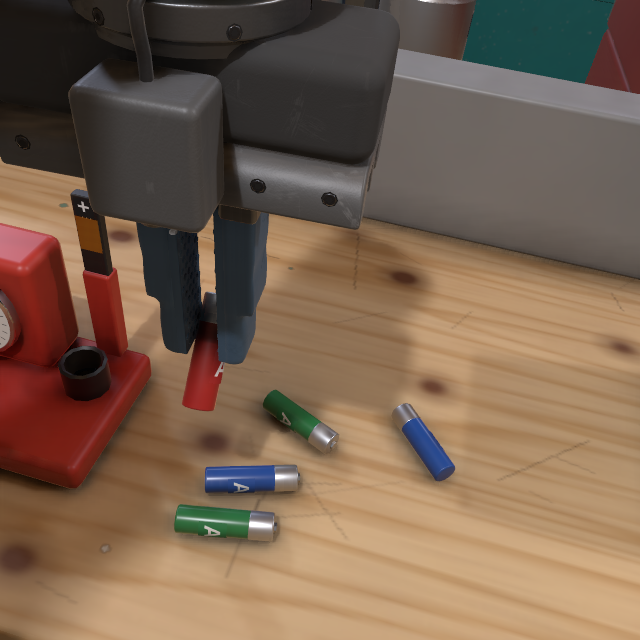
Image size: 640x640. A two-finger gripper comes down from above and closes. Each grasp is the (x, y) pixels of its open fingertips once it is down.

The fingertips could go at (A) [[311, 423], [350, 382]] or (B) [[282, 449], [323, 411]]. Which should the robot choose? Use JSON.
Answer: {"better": "B", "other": "finger_hits_object"}

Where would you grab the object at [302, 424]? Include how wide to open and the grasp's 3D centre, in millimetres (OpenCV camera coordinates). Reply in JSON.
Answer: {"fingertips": [[278, 444], [318, 409]], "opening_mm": 36, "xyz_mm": [-12, 63, 364]}

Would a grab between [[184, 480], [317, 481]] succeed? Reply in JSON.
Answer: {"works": true}

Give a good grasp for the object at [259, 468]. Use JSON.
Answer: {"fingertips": [[175, 475], [328, 488]]}

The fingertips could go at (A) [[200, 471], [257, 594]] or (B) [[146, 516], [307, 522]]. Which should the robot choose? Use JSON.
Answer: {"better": "B", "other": "blocked"}

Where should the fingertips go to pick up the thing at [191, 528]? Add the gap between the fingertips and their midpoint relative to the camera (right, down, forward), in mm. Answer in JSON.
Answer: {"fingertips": [[151, 526], [300, 529]], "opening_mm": 75, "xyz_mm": [-47, 105, 311]}

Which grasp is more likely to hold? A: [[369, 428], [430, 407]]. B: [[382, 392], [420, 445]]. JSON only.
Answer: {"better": "A", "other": "finger_hits_object"}

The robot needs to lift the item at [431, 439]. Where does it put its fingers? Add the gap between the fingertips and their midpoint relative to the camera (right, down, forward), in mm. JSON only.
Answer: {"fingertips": [[394, 455], [444, 435]], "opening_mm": 36, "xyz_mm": [59, 74, 362]}

